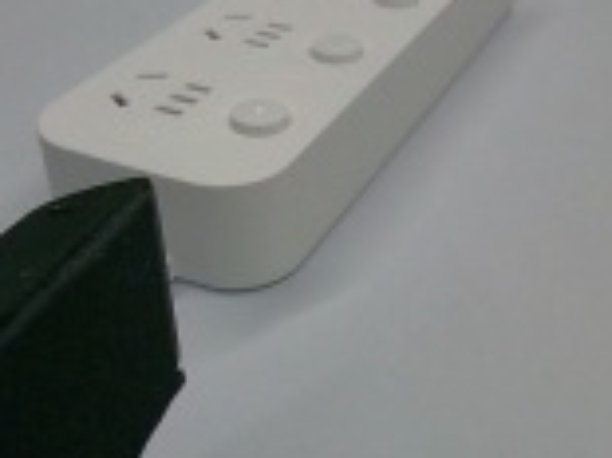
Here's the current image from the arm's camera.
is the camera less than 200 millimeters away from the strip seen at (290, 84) no
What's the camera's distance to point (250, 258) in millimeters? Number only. 214
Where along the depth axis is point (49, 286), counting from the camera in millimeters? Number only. 81
